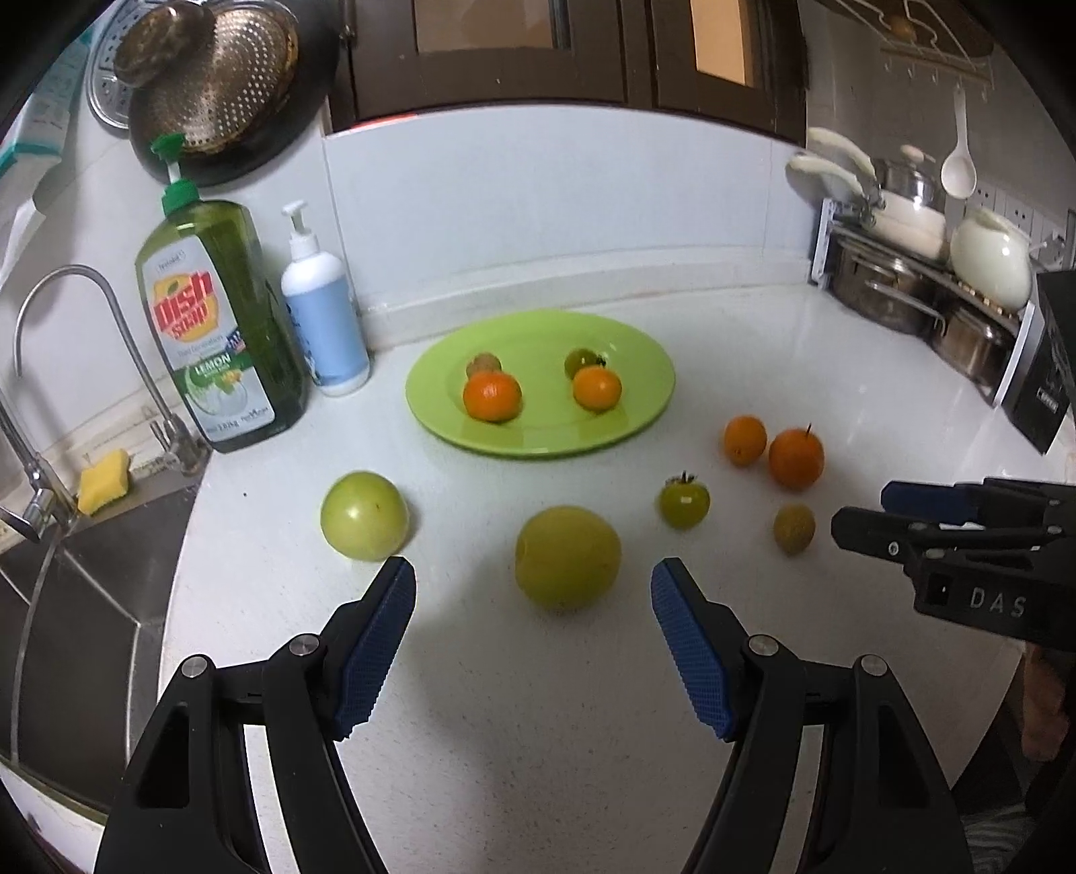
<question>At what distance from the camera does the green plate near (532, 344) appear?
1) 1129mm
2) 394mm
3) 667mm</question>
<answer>2</answer>
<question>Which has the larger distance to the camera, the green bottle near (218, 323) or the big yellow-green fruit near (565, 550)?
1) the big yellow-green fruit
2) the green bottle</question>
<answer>2</answer>
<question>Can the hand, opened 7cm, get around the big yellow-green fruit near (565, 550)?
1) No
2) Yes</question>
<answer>2</answer>
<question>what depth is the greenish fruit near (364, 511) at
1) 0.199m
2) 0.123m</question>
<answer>1</answer>
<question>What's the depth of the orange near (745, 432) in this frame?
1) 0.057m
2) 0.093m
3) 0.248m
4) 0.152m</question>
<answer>3</answer>
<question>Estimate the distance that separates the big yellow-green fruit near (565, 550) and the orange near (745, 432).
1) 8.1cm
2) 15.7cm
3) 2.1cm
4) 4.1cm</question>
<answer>2</answer>
